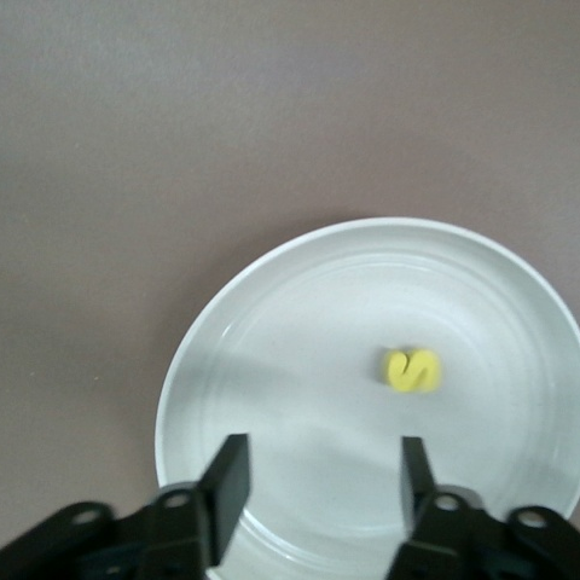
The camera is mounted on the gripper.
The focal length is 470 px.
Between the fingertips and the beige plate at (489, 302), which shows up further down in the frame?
The fingertips.
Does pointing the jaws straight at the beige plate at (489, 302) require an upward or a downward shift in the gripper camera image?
Up.
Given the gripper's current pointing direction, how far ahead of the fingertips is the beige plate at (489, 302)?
58 millimeters.
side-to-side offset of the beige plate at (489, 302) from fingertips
72 millimeters to the right.
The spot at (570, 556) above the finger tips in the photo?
No.
